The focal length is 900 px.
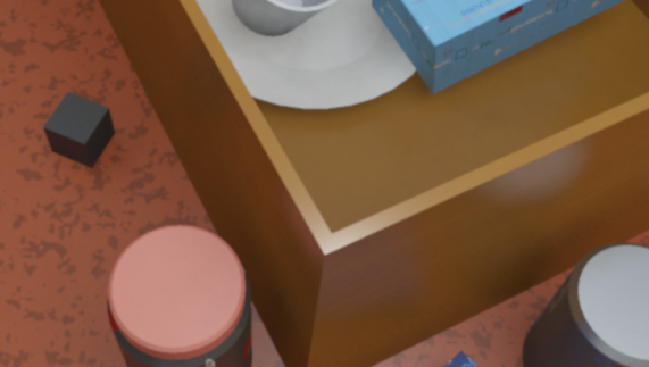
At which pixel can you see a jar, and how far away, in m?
(183, 322), 0.456 m

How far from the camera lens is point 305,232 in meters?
0.397

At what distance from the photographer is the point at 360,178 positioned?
2.134ft

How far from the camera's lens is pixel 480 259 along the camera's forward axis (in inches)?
19.77

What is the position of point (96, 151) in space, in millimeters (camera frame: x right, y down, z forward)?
(-164, -23, 638)

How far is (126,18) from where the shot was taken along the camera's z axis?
0.621m

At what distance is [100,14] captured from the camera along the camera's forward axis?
28.07 inches

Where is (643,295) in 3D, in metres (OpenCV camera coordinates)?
(0.173, 0.061, 0.503)

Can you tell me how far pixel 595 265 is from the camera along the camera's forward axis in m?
0.510

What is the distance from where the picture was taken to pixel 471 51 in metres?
0.646

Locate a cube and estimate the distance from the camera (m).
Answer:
(80,130), 0.619 m

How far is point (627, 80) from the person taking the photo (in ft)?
2.325
